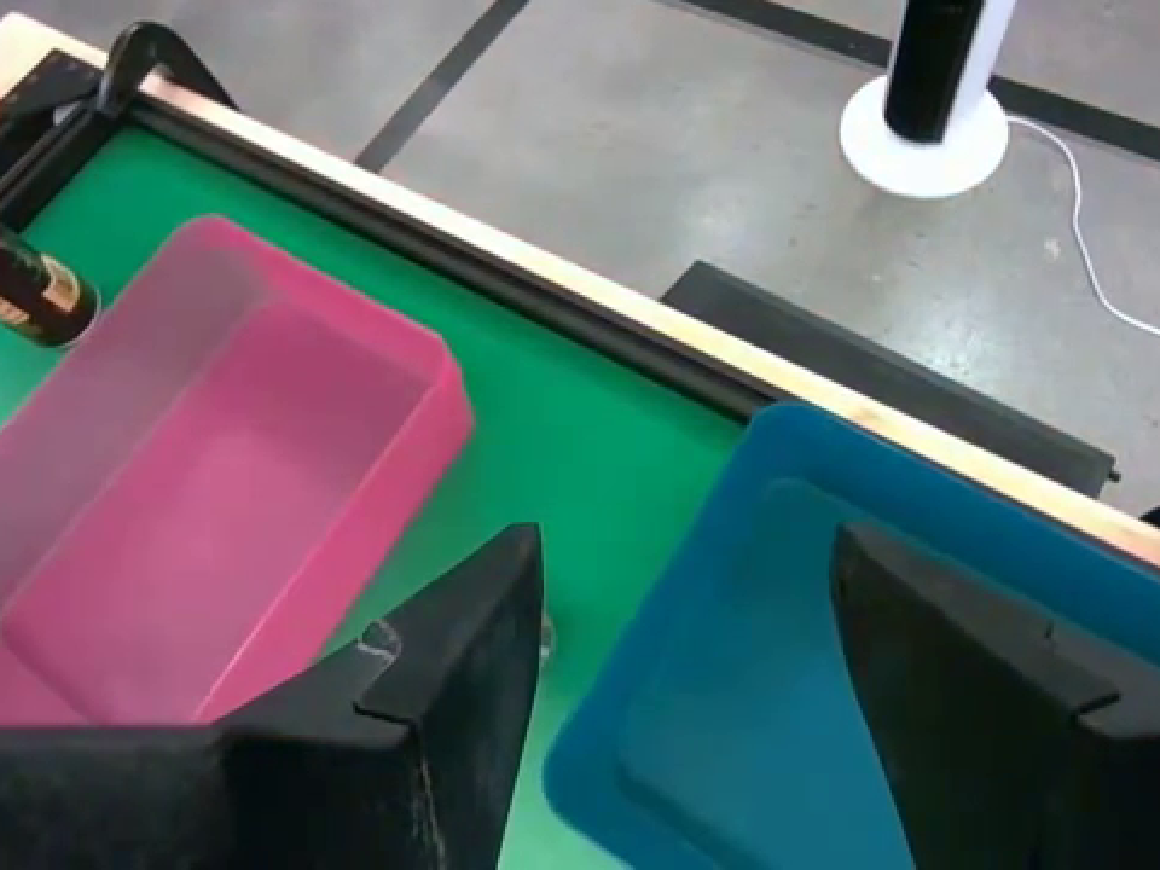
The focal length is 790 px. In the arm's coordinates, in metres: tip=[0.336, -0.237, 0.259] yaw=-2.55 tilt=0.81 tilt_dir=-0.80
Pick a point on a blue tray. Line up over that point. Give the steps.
Blue tray: at (762, 665)
Going straight down, the gripper lands at: (764, 723)
Error right in the picture ≈ 0.000 m
Error up in the picture ≈ 0.024 m
Picture right, in the arm's axes = (cos(yaw), sin(yaw)) = (cos(-2.55), sin(-2.55)) = (-0.830, -0.558)
Picture up, in the arm's axes = (-sin(yaw), cos(yaw)) = (0.558, -0.830)
Move = error right × picture right + error up × picture up = 0.000 × (-0.830, -0.558) + 0.024 × (0.558, -0.830) = (0.013, -0.020) m
Goal = tip + move = (0.336, -0.237) + (0.013, -0.020) = (0.349, -0.257) m
Distance to move = √(0.013² + (-0.020)²) = 0.024 m
Lined up already (within 0.02 m)? 0.024 ≥ 0.02, so no
